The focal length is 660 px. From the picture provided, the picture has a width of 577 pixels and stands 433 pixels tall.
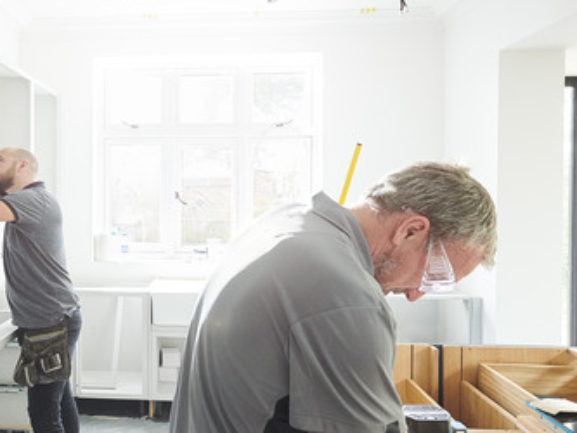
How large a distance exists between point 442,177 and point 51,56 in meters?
4.06

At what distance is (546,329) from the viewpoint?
399 cm

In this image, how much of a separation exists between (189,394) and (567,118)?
4.42 metres

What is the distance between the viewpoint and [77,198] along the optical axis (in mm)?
4636

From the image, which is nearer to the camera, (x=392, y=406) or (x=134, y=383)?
(x=392, y=406)

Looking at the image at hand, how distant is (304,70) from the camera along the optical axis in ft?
16.7

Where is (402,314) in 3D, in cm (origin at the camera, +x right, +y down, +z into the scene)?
(75, 67, 464)

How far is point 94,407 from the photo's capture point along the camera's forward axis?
422 centimetres

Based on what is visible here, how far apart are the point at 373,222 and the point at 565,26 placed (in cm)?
267

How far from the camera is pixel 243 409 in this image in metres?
1.03

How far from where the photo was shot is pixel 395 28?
4922 millimetres

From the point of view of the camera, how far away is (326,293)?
3.35ft

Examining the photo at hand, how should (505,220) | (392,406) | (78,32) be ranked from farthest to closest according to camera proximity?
(78,32) → (505,220) → (392,406)

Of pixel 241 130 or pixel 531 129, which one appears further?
pixel 241 130

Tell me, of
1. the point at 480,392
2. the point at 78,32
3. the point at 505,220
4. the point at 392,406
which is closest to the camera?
the point at 392,406

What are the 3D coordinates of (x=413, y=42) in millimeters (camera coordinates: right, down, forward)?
(818, -1188, 4923)

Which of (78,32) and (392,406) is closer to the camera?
(392,406)

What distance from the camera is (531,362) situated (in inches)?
104

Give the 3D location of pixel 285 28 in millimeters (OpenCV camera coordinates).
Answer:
(-57, -1304, 4815)

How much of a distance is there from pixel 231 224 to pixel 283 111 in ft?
3.03

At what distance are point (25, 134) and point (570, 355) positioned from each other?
114 inches

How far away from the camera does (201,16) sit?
4654 millimetres

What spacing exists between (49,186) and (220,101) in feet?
4.74
